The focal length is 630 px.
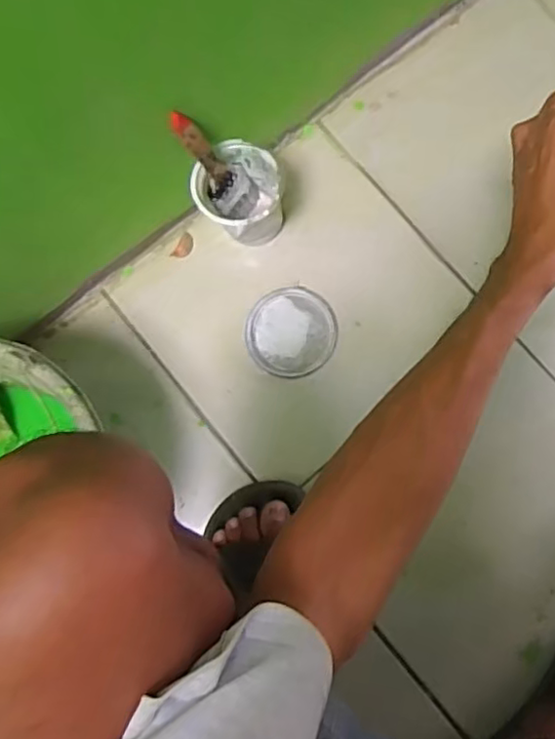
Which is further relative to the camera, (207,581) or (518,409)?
(518,409)

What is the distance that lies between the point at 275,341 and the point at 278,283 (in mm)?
66

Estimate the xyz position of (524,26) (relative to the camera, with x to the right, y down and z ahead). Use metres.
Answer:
(0.292, -0.407, 0.695)

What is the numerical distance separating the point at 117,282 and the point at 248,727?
52.4 centimetres

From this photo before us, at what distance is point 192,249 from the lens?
70.5 cm

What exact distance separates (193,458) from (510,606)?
0.36 m

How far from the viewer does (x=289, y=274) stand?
2.277 ft

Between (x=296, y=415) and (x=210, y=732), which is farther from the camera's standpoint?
(x=296, y=415)

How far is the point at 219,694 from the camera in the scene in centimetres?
27.7

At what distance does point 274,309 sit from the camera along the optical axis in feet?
2.25

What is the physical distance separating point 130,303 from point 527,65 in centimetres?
53.2

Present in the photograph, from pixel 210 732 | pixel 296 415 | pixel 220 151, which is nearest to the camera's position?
pixel 210 732

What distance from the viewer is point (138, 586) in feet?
0.82

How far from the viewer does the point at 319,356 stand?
26.77 inches

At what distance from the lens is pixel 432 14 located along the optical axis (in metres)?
0.70

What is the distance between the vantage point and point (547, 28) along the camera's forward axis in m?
0.69

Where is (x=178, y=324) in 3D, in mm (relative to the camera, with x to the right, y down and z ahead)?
(-104, -51, 696)

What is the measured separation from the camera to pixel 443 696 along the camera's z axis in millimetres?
642

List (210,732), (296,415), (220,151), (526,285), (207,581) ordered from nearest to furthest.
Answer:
(210,732) < (207,581) < (526,285) < (220,151) < (296,415)

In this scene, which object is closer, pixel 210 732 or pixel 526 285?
pixel 210 732

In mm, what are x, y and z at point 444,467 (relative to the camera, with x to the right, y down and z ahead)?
(98, 56, 366)

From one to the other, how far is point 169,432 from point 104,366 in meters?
0.10

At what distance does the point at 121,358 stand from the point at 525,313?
0.45 metres
